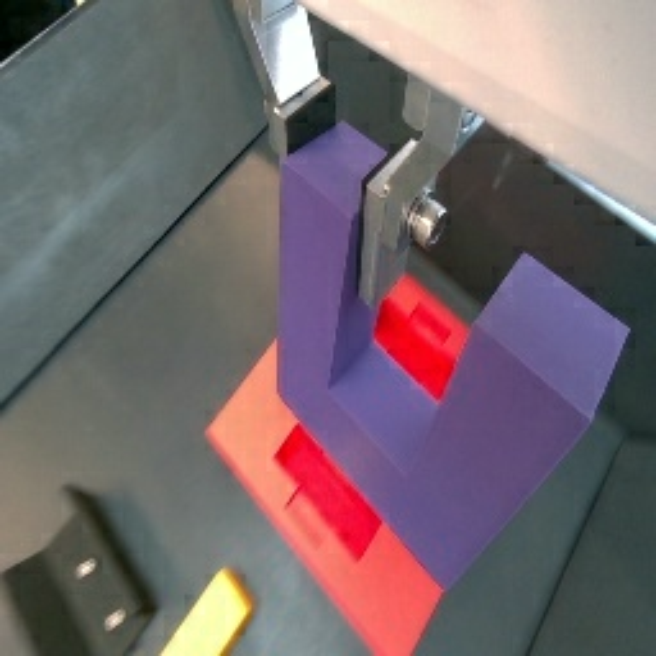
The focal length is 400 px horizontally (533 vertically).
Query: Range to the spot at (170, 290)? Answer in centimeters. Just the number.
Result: 50.7
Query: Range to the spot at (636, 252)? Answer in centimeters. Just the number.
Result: 34.4
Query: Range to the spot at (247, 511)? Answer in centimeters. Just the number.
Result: 41.2
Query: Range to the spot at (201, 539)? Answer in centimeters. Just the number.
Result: 40.5
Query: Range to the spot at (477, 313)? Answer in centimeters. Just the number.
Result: 47.3
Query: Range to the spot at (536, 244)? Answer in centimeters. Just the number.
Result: 39.9
